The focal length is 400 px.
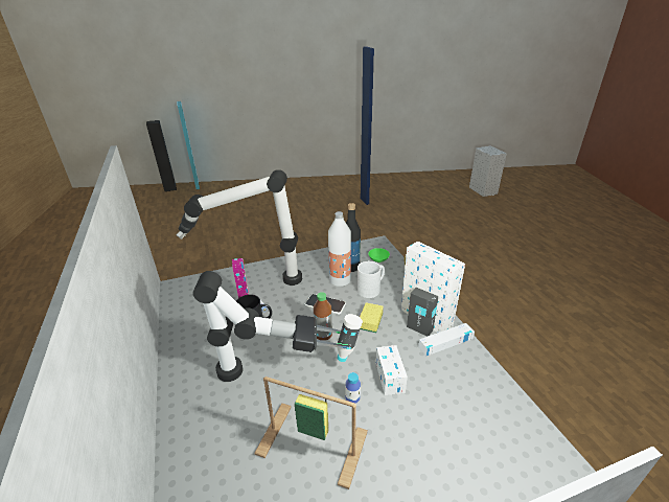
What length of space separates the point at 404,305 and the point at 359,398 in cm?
43.0

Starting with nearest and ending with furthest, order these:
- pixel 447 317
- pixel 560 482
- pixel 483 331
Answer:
pixel 560 482 → pixel 447 317 → pixel 483 331

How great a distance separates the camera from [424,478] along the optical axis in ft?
3.239

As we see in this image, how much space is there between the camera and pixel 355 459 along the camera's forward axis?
40.08 inches

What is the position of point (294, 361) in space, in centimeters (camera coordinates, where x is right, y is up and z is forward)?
(-13.2, -36.1, 130.8)

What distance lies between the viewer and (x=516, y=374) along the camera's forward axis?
7.124ft

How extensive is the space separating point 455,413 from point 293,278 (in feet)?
2.593

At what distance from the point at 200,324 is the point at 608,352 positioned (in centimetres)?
224.6

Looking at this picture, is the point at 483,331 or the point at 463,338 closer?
the point at 463,338

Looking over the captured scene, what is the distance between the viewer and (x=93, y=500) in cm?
63.6

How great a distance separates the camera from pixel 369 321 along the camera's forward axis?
139.9 cm

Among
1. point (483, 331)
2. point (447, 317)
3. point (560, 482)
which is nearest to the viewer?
point (560, 482)

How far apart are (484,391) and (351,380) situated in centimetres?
41.0

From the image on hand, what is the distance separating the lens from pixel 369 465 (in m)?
1.016

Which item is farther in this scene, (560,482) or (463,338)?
(463,338)

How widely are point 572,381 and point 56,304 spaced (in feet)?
7.697

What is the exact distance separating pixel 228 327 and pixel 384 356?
1.561 feet

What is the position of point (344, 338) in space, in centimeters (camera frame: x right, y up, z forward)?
(2.9, -25.6, 117.1)

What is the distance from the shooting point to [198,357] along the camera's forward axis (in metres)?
1.331

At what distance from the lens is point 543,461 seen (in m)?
1.016

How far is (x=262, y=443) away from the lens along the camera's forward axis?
3.471ft

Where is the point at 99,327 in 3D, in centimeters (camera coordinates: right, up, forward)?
(-48.8, -16.0, 83.1)
